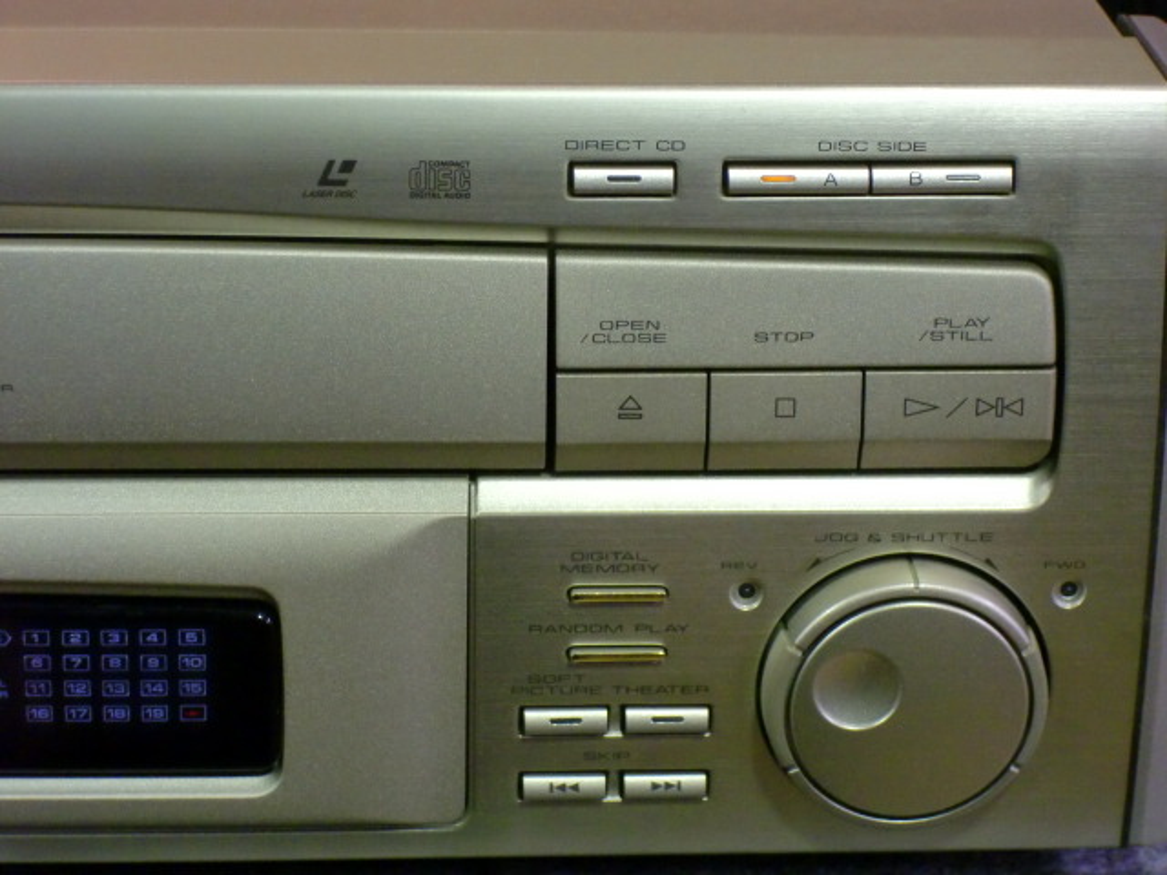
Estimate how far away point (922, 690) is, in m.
0.57
